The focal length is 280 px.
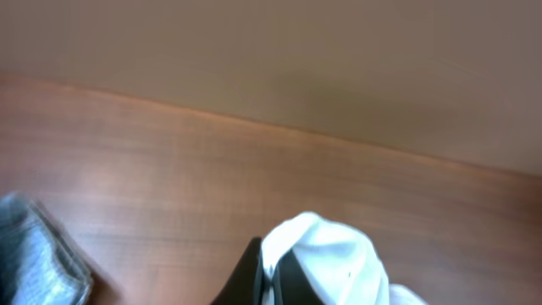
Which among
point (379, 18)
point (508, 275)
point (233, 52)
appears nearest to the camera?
point (379, 18)

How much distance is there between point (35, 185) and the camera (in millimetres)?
392

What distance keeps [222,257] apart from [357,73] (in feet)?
1.087

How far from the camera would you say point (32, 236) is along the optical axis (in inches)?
12.97

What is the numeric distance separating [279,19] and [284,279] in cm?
32.2

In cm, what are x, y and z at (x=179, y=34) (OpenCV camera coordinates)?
(-11.9, -15.5, 35.6)

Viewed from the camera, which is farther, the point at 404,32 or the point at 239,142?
the point at 239,142

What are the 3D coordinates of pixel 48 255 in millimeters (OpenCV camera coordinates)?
(-261, 120, 319)

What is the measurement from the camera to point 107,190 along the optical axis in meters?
0.410

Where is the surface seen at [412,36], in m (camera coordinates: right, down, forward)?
(0.172, -0.143, 0.333)

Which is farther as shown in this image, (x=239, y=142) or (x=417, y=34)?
(x=239, y=142)

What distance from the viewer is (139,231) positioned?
1.288 feet

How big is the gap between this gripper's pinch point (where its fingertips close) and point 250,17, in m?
0.303

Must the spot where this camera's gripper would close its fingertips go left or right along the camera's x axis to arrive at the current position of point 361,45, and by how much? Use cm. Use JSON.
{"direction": "right", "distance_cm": 11.6}

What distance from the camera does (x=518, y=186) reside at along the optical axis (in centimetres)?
59.5

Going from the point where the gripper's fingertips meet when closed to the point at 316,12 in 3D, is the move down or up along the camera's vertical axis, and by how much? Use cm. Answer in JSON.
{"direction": "up", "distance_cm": 19.5}

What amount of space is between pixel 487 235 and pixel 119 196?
65.3 centimetres

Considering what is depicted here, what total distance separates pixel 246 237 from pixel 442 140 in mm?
415

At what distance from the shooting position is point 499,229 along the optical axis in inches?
20.84

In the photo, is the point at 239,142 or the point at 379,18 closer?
the point at 379,18

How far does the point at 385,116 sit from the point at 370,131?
53 mm

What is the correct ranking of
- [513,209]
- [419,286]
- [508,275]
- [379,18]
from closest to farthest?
[379,18] < [419,286] < [508,275] < [513,209]

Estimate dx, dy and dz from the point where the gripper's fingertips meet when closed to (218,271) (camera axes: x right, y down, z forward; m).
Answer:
(-0.074, 0.134, 0.294)

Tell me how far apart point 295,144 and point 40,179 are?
1.338 ft

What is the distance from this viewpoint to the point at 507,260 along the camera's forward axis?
50.0cm

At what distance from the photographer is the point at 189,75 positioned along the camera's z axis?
1.395 ft

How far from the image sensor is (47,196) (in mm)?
388
